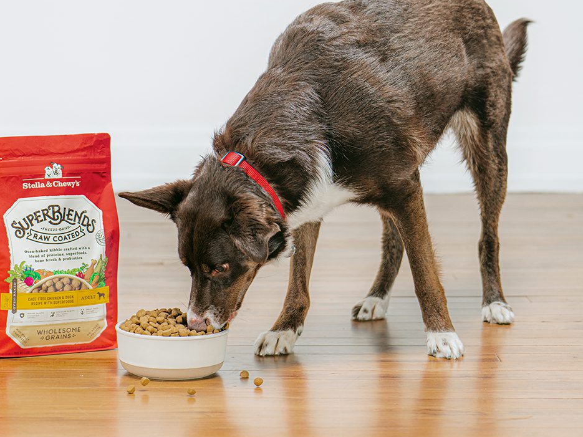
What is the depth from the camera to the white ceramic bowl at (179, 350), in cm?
239.3
